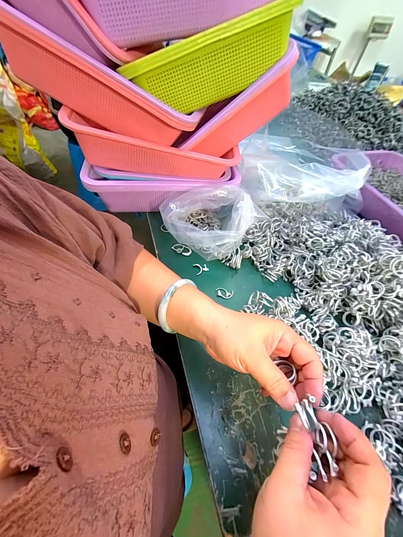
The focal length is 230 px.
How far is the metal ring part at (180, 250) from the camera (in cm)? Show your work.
Endpoints: (171, 246), (191, 253)
True span ~ 4.1 cm
Span in the image = sqrt((191 - 171)**2 + (253 - 246)**2) = 21 px
Distance from the camera = focal length * true span / span in the image = 230 * 4.1 / 21 = 44.9 cm
